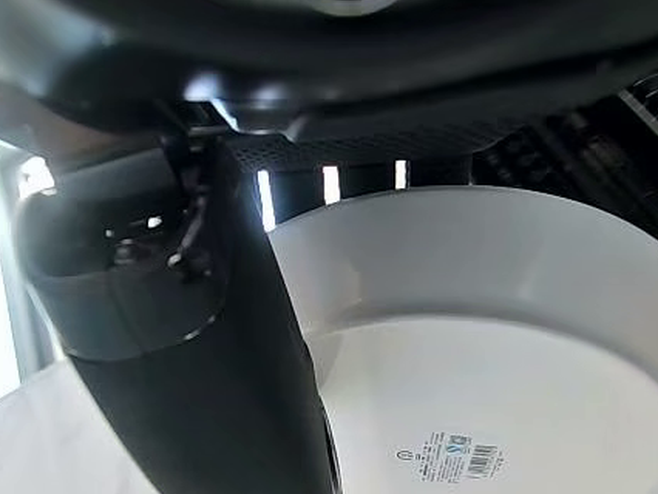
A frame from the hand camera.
**Question:** How far is pixel (x=275, y=39) away from pixel (x=357, y=269)? Report lengths in centimeters. Just the number.
**Answer:** 8

**Question:** Which is nearer to the camera, would you say: pixel (x=634, y=377) or pixel (x=213, y=328)?
**Answer:** pixel (x=213, y=328)

**Question:** Distance from pixel (x=522, y=377) to pixel (x=634, y=377)? Report lengths in centimeters. Just the number.
**Answer:** 3

**Question:** depth from camera for pixel (x=357, y=269)
Report lengths in centimeters. Just the number.
**Answer:** 12

**Question:** Give the 3D distance separating pixel (x=271, y=425) and pixel (x=241, y=101). Report lengths in centimeters. Just the number.
**Answer:** 5

**Question:** So which is further, pixel (x=241, y=101) or pixel (x=522, y=377)?
**Answer:** pixel (x=522, y=377)

